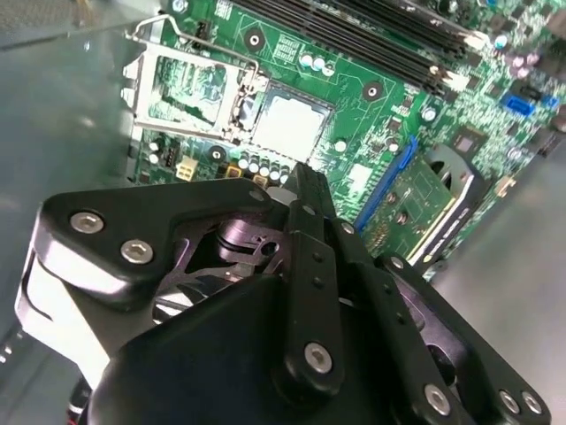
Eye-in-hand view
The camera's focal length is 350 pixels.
<question>Out of pixel <214, 229> and pixel <373, 359>, which one is the farther away?</question>
<answer>pixel <214, 229></answer>
<question>Out of pixel <449, 407> and the cpu located at <287, 124>, which one is the farther away?</question>
<answer>the cpu located at <287, 124></answer>
<question>Out of pixel <453, 323> and pixel <291, 78>, which one is the farther away?</question>
<answer>pixel <291, 78></answer>
<question>Out of pixel <464, 257> and pixel <416, 249>, which one is the farther away?</question>
<answer>pixel <464, 257></answer>
